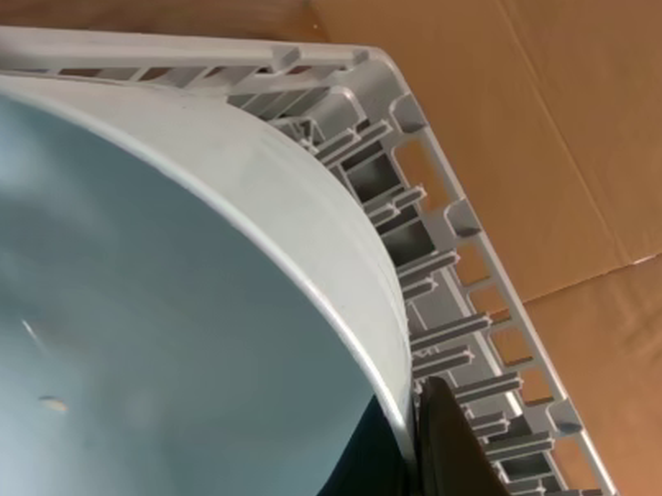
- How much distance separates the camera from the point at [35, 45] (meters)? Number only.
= 0.194
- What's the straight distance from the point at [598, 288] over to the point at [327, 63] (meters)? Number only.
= 0.374
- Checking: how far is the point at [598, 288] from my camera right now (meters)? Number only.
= 0.535
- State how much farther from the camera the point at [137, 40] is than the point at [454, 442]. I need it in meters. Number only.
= 0.158
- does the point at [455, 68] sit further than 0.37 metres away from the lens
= Yes.
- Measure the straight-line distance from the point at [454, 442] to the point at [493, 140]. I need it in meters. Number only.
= 0.505
